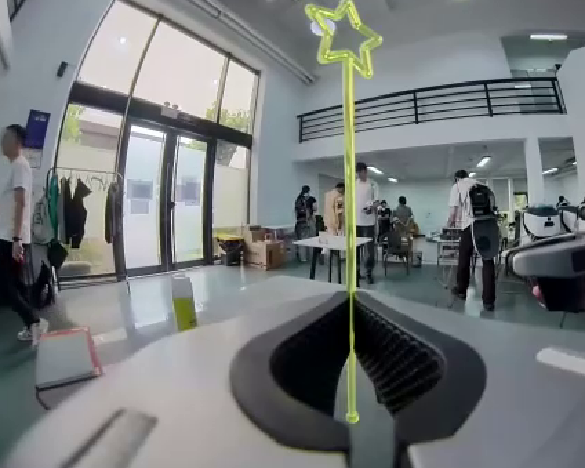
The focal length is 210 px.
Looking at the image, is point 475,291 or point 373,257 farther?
point 373,257

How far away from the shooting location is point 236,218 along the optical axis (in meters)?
4.433

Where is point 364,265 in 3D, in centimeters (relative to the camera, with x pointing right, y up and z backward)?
(111.4, -53.0, -317.8)

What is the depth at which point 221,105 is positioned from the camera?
12.256ft

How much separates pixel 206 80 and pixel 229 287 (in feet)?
12.241

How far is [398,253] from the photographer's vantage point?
3.394 m

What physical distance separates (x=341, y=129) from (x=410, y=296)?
3759 millimetres

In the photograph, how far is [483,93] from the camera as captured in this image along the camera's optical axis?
7.231ft

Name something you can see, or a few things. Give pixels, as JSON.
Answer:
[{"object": "thin yellow-green star stick", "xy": [349, 200]}]

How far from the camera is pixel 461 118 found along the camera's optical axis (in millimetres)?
2572

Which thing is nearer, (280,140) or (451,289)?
(451,289)

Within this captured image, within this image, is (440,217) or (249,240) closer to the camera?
(249,240)

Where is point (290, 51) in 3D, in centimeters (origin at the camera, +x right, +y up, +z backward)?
(-31.7, 447.9, -404.8)

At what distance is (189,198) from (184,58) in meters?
2.559

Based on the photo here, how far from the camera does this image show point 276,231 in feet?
14.101

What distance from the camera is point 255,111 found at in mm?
4223

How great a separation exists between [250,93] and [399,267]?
16.139ft

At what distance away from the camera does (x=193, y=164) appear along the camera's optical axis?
358.8 cm
